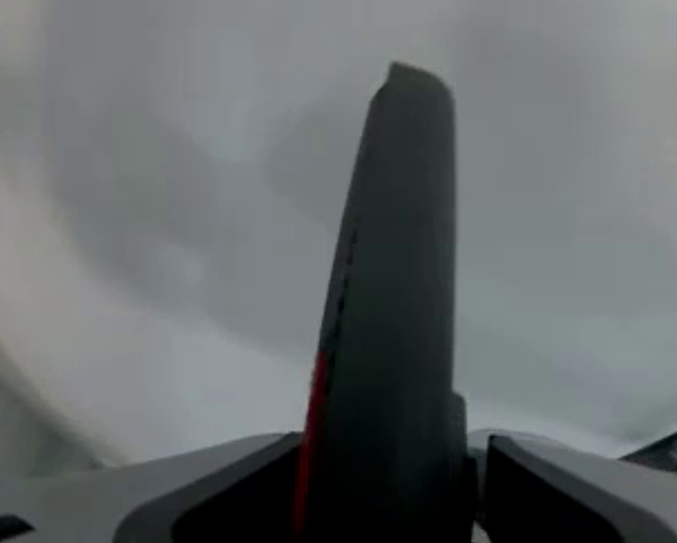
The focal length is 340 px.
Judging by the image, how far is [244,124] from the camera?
308 mm

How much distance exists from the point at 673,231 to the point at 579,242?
0.115 meters

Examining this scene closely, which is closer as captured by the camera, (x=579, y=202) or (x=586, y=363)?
(x=579, y=202)

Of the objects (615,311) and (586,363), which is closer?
(615,311)

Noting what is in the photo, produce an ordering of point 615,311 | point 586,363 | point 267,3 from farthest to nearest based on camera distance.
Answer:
point 586,363 > point 615,311 > point 267,3

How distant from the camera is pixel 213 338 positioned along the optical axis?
0.587m

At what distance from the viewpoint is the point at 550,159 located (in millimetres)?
257

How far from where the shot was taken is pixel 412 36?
22.5 centimetres

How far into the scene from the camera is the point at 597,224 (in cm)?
28.3

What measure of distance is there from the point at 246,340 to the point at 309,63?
1.439ft

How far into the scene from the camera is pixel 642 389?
0.451 meters

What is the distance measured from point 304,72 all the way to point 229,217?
19.1 cm

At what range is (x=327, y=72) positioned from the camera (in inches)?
10.25

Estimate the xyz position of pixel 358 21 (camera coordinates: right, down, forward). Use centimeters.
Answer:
(0.9, -19.3, 22.7)

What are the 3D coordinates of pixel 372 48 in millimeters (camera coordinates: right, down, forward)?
(21, -177, 238)

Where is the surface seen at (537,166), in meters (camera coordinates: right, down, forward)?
(0.177, -0.097, 0.265)

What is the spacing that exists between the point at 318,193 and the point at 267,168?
0.188ft

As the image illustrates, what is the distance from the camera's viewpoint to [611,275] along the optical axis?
0.318 metres

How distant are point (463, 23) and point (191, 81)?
0.799 feet

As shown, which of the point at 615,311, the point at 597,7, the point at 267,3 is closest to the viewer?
the point at 597,7

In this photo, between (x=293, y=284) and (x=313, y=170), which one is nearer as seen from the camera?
(x=313, y=170)

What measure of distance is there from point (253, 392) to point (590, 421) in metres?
0.727

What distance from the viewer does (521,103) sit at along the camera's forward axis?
0.769 feet
